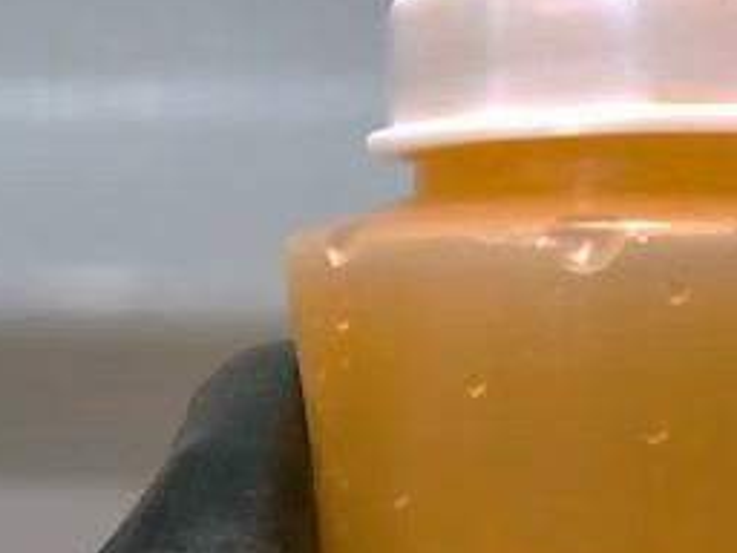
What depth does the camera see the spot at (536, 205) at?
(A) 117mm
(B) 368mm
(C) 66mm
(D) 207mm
(C) 66mm
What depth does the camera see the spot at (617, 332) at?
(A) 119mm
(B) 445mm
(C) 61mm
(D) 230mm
(C) 61mm
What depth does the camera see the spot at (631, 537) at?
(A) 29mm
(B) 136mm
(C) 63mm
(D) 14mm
(C) 63mm
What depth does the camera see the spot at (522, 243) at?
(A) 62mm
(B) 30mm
(A) 62mm
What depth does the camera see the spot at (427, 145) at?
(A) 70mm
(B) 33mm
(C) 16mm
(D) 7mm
(A) 70mm
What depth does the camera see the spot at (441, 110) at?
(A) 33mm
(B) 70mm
(B) 70mm
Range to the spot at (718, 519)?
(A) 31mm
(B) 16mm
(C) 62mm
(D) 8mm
(C) 62mm
